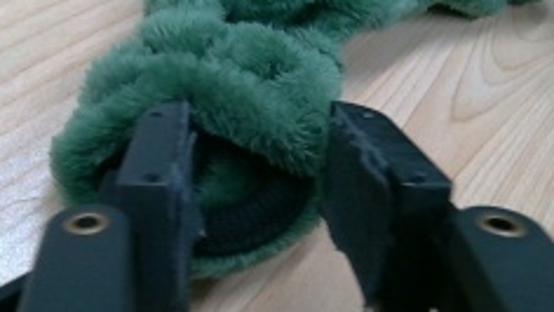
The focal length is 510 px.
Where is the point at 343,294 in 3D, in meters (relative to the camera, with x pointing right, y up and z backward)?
(0.015, -0.032, -0.123)

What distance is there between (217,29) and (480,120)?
0.363 feet

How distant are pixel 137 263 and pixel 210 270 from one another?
26 mm

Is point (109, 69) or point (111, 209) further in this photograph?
point (109, 69)

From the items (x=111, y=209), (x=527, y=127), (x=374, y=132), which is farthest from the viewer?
(x=527, y=127)

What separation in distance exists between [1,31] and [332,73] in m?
0.08

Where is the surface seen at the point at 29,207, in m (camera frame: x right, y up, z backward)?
(-0.051, -0.011, -0.100)

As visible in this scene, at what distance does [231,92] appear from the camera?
96 millimetres

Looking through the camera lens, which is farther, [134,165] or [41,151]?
[41,151]

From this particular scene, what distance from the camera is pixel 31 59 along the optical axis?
0.12 meters

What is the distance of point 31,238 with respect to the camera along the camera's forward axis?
0.10 m

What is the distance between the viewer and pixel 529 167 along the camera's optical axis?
0.18 meters

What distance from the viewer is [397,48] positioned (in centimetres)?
18.6

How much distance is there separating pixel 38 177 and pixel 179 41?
0.140 ft

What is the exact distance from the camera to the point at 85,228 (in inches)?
2.67

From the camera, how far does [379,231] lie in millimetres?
77

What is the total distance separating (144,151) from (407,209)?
3.9cm

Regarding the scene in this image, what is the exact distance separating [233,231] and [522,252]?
46 mm

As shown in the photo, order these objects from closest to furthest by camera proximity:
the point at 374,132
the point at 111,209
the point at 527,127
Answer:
the point at 111,209, the point at 374,132, the point at 527,127

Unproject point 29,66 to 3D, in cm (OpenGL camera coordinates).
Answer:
(-6.1, 2.2, -11.8)

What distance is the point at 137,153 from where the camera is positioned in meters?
0.08

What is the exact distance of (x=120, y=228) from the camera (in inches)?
2.59

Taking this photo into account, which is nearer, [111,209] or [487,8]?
[111,209]
